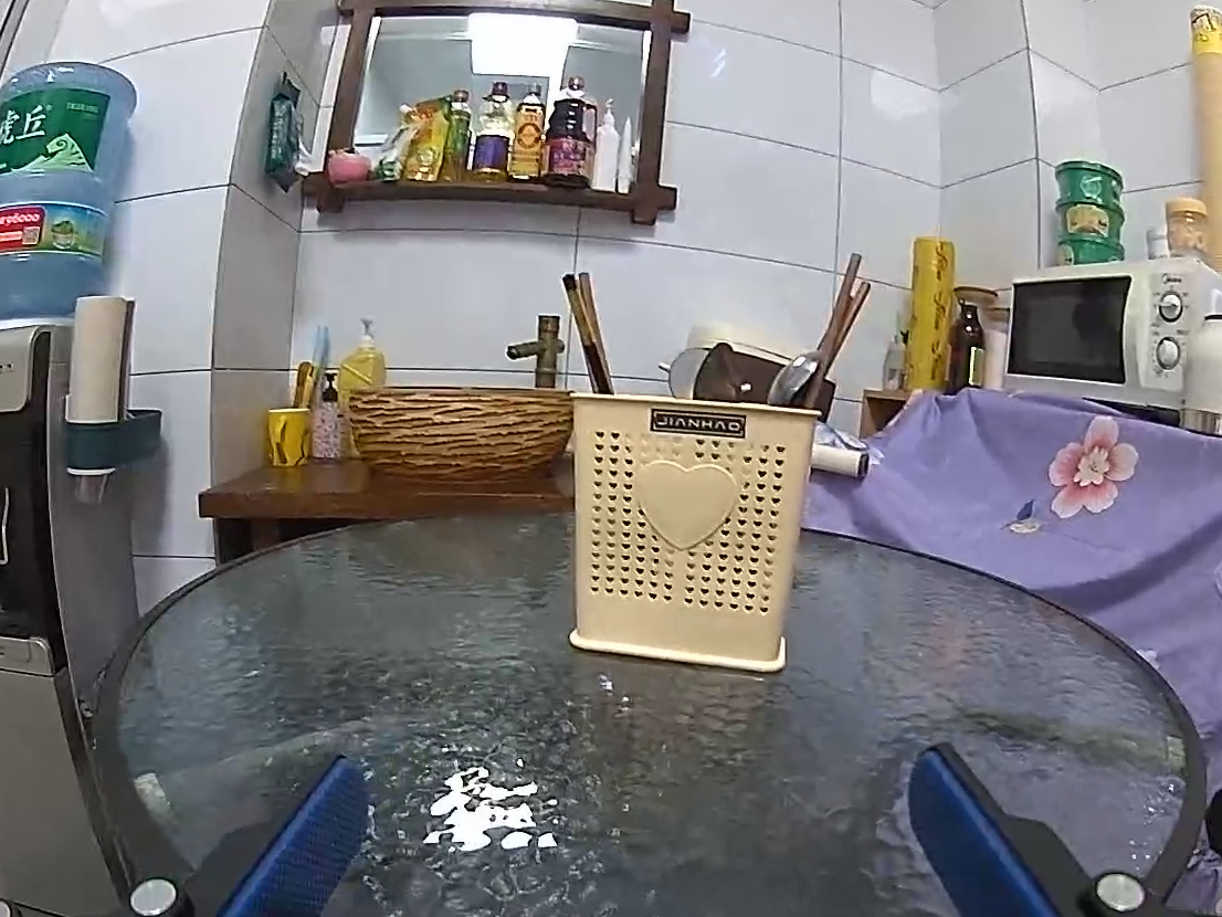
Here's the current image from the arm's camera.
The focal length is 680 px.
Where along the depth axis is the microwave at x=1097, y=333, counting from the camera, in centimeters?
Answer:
Somewhere near 91.7cm.
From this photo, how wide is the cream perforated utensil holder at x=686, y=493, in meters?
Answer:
Somewhere near 0.131m.
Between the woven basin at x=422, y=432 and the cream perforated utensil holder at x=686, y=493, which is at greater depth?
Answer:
It's the woven basin.
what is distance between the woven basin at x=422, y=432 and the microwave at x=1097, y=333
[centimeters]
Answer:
Somewhere around 112.0cm.
